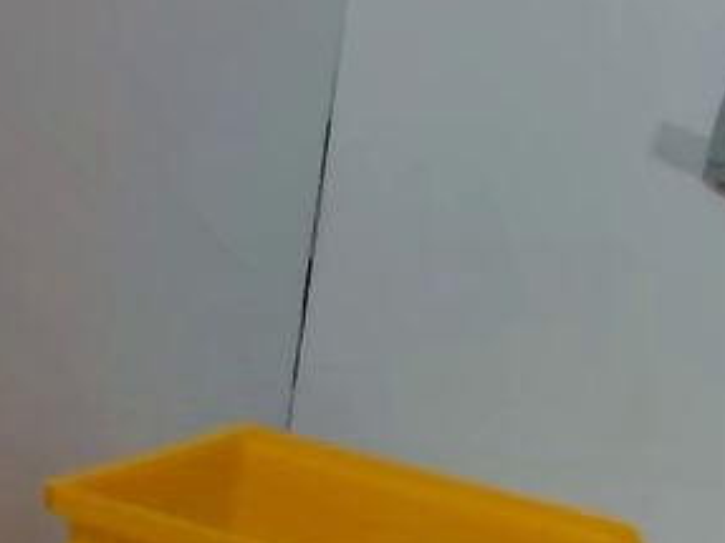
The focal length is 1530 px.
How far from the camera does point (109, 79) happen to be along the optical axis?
2.210ft

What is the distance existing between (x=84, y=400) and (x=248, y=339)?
0.510ft

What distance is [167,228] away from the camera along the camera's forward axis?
739 millimetres

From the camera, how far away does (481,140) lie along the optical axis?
854mm

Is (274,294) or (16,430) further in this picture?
(274,294)

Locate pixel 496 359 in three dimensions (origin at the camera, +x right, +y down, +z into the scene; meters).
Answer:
(0.075, 0.050, 0.863)

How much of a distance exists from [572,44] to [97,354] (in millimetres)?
311

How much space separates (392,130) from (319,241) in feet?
0.253

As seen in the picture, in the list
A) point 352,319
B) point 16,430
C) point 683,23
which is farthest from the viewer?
point 352,319

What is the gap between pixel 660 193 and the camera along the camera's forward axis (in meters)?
0.823

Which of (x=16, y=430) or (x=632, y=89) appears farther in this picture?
(x=632, y=89)

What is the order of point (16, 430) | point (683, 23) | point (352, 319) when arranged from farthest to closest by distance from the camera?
point (352, 319) → point (683, 23) → point (16, 430)

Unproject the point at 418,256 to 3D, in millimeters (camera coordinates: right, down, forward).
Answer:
(31, -9, 873)

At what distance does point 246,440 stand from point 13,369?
0.101 metres

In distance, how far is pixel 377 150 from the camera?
87.5 centimetres

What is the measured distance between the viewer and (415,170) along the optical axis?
86.9 cm

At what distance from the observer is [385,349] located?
34.85 inches

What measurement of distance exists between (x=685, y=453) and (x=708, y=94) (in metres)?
0.192

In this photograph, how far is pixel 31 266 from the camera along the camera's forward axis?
64.3 cm

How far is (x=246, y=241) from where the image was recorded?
2.666 ft

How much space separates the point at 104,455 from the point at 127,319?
65mm

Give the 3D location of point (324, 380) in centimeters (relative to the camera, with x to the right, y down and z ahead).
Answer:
(-2.2, 6.4, 89.9)

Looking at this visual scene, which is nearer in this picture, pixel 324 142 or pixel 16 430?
pixel 16 430
